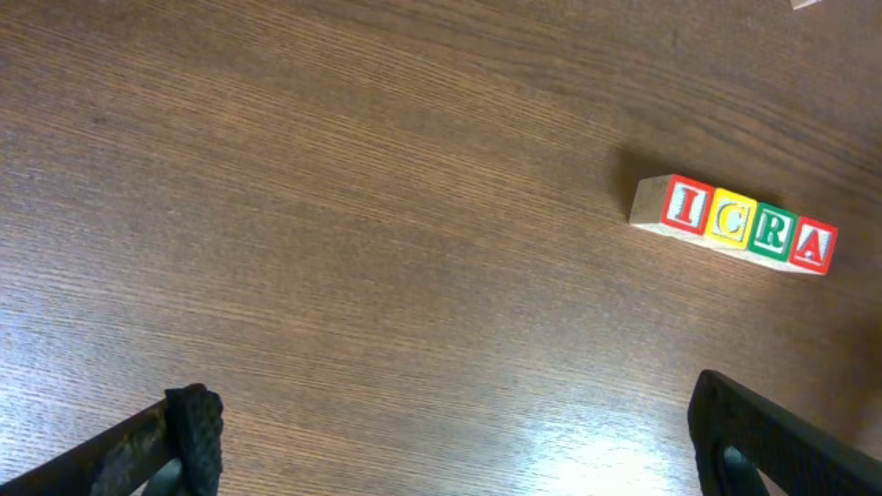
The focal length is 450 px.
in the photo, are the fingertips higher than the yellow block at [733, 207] no
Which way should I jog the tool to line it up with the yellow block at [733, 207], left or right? right
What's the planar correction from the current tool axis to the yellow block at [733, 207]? right by 171 mm, down by 20 mm
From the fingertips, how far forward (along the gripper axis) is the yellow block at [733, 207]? 174 mm
